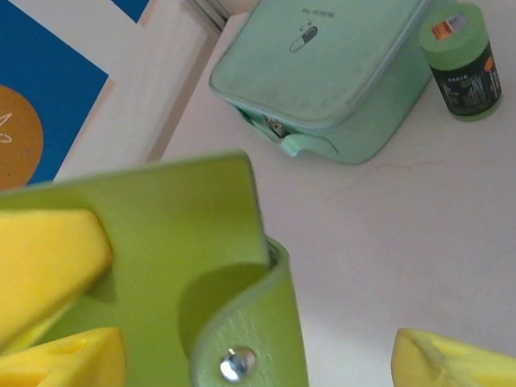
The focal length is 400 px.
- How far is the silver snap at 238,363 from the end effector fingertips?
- 0.7 cm.
